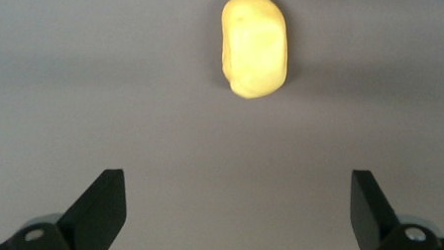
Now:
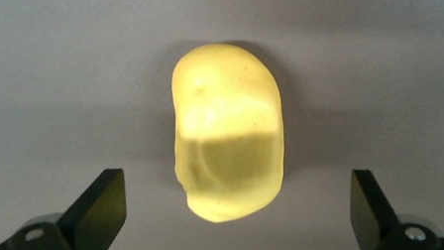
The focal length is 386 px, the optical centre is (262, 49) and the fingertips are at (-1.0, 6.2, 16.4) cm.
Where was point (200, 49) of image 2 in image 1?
out of view
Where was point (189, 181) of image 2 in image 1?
[232, 71]
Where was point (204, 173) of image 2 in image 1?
[242, 66]
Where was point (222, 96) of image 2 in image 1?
[253, 21]
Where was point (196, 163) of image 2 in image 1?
[237, 60]
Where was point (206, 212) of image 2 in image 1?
[242, 90]
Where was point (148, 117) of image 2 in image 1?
[203, 41]
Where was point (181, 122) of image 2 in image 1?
[229, 37]
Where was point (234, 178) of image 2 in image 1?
[259, 69]
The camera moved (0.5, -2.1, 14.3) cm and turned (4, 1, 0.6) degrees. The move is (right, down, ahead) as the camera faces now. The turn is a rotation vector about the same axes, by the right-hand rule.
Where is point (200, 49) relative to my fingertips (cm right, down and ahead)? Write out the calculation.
Same point in image 1: out of view, so can't triangulate
Depth by eye ≈ 18.7 cm
Right of the camera = (x − centre x) × depth / focal length = (200 − 262) × 18.7 / 386 = -3.0 cm
Down from the camera = (y − centre y) × depth / focal length = (49 − 49) × 18.7 / 386 = 0.0 cm
From the fingertips = (right, down, depth) − fingertips = (-3.0, 0.0, 18.7) − (-1.0, 6.2, 16.4) = (-2.0, -6.2, 2.3) cm
Would closing now pinch that exact spot? no
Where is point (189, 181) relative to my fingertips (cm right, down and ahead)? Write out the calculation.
Same point in image 1: (232, 71)
Lens distortion: small
Corrected for the turn = (232, 71) rotated by (-4, -1, -0.6) degrees = (225, 99)
Parallax in y = 99 − 181 = -82 px
Pixels from centre = 99 − 49 = 50 px
Depth = (focal length × move down − pixels from centre × move ahead) / parallax = (386 × (-2.1) − 50 × 14.3) / (-82) = (-810.6 − 715) / (-82) = -1525.6 / (-82) = 18.6 cm
Right of the camera = (x − centre x) × depth / focal length = (189 − 262) × 18.6 / 386 = -3.5 cm
Down from the camera = (y − centre y) × depth / focal length = (181 − 49) × 18.6 / 386 = 6.4 cm
From the fingertips = (right, down, depth) − fingertips = (-3.5, 6.4, 18.6) − (-1.0, 6.2, 16.4) = (-2.5, 0.2, 2.2) cm
Would closing now pinch that exact spot? no
